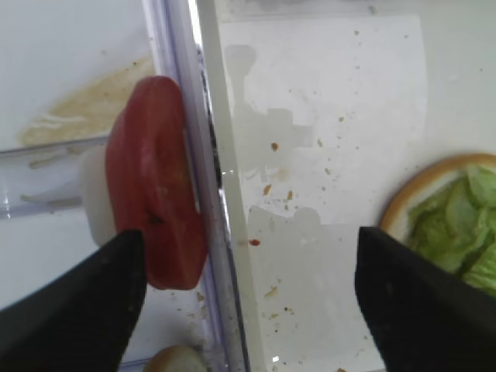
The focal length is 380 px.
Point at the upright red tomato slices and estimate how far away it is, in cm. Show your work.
Location: (156, 210)
Endpoints: (134, 87), (170, 288)
Span in the image = sqrt((170 - 134)**2 + (288 - 87)**2) = 204 px
True span ~ 8.1 cm
Distance = focal length * true span / span in the image = 380 * 8.1 / 204 = 15.1 cm
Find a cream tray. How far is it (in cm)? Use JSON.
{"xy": [325, 116], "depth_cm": 19.6}
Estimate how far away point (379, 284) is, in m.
0.102
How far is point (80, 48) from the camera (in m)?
0.181
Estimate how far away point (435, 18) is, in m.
0.187
